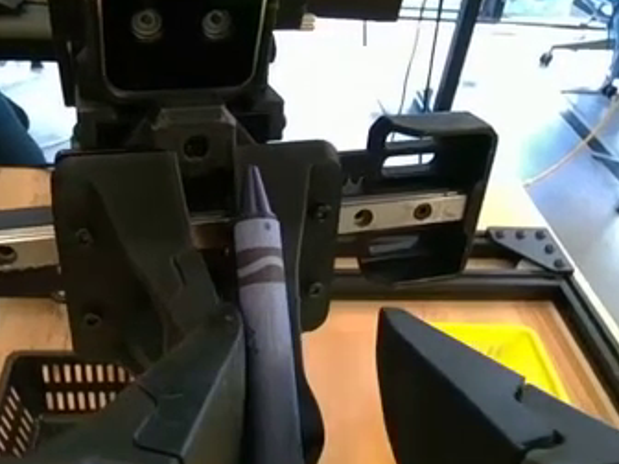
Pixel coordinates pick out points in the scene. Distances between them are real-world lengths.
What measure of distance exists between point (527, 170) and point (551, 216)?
0.29 meters

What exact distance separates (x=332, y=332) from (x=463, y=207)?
0.31 m

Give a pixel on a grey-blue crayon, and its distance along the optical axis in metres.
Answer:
(260,304), 0.113 metres

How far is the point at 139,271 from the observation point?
12.7 centimetres

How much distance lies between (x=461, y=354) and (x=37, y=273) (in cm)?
11.8

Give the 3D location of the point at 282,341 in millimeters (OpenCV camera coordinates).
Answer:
(-5, 20, 111)

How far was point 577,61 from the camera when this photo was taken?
10.936 feet

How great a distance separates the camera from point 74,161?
13.2cm

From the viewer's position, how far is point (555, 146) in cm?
259.5

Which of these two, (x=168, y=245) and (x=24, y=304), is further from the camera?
(x=24, y=304)

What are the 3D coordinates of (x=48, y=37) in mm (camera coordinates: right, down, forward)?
(-336, -250, 742)

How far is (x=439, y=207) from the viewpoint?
0.19m

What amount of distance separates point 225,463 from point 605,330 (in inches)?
19.35

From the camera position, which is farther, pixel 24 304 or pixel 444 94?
pixel 444 94

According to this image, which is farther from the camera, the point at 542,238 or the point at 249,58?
the point at 542,238

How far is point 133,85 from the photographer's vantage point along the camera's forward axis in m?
0.16

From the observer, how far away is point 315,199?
15.6 centimetres

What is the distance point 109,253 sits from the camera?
0.465 feet
